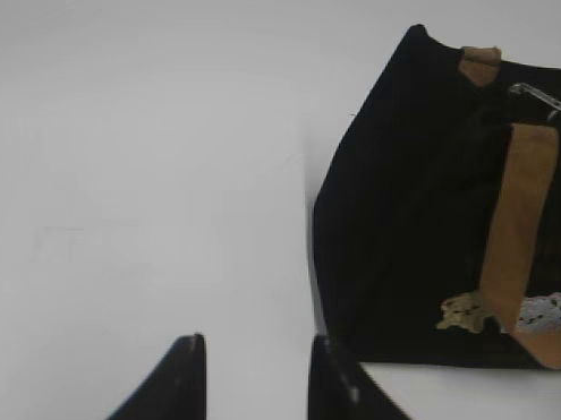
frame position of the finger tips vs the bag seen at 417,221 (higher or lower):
lower
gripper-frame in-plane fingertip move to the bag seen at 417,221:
0.095m right; 0.038m down
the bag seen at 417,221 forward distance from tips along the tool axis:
0.209m
